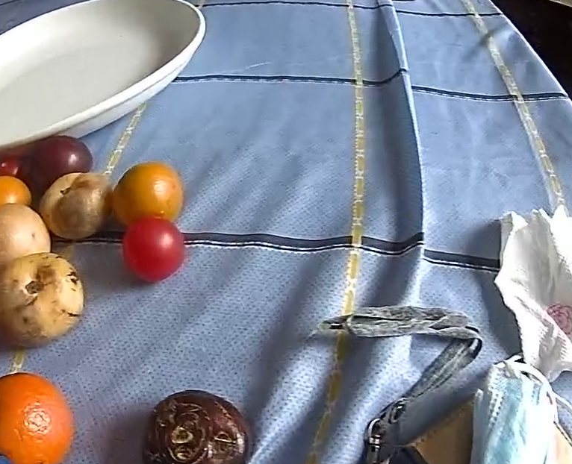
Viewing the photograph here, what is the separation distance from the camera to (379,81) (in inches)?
13.44

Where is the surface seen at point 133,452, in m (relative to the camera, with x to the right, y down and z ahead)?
(-0.063, 0.092, 0.169)

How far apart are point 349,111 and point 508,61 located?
18.2 cm

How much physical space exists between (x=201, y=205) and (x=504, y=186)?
18.8cm

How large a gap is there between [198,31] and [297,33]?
109 millimetres

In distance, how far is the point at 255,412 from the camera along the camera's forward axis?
0.179m

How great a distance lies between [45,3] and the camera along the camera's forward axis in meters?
0.543

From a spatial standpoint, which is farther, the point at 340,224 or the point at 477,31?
the point at 477,31

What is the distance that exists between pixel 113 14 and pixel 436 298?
0.403m

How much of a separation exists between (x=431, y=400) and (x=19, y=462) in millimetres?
173

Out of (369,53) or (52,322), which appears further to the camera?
(369,53)

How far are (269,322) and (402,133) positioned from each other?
159 millimetres

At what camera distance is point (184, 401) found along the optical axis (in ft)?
0.537

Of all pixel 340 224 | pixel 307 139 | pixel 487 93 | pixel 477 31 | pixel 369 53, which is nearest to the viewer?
pixel 340 224

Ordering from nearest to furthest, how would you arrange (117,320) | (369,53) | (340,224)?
(117,320) → (340,224) → (369,53)

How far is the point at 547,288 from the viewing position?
0.217m

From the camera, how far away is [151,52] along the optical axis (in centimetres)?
37.3

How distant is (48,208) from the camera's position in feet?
0.748

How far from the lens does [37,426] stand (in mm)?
143

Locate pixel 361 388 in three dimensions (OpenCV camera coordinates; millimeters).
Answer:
(32, 62, 178)

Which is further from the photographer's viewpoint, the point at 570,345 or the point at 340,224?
the point at 340,224

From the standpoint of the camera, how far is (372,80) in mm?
345

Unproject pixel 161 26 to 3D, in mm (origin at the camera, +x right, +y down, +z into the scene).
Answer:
(-105, -197, 390)
